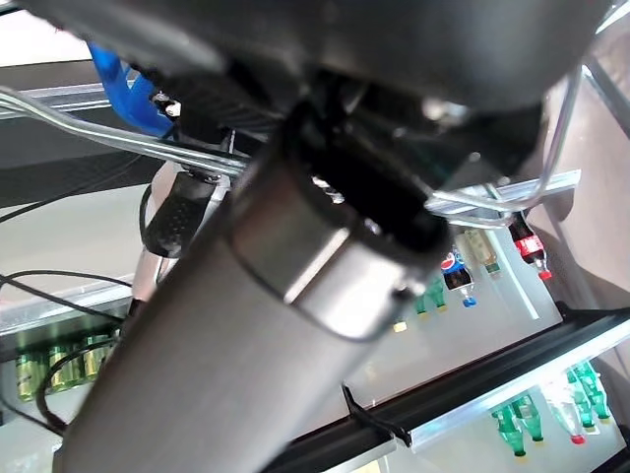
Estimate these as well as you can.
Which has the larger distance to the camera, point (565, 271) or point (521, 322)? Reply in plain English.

Between point (565, 271) and point (521, 322), the greater distance from the camera belongs to point (565, 271).

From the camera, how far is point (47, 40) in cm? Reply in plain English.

The distance from the camera to point (47, 40) is 60.3 cm.

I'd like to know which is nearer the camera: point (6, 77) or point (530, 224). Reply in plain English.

Comparing point (6, 77) and point (530, 224), the smaller distance from the camera belongs to point (6, 77).

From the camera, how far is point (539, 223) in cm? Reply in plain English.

Seen from the camera, point (539, 223) lies at a depth of 121.5 cm.

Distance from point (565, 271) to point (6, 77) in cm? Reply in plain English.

The distance separating point (6, 77) and point (565, 271) is roughly 181.1 cm.

